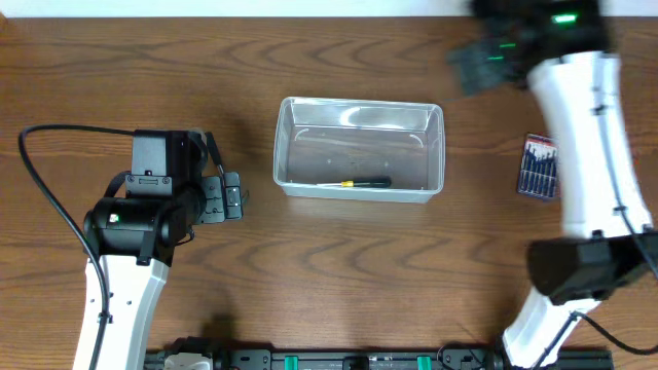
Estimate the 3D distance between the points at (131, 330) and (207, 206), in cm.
23.5
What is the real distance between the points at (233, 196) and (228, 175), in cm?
3.1
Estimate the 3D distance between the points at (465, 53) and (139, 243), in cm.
49.4
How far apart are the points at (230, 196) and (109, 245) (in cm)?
22.5
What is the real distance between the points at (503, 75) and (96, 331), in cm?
55.9
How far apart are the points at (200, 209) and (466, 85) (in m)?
0.407
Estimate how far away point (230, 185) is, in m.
0.655
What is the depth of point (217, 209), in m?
0.632
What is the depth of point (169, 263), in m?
0.482
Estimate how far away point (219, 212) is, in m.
0.633
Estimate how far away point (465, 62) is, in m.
0.664
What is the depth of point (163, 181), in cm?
50.2
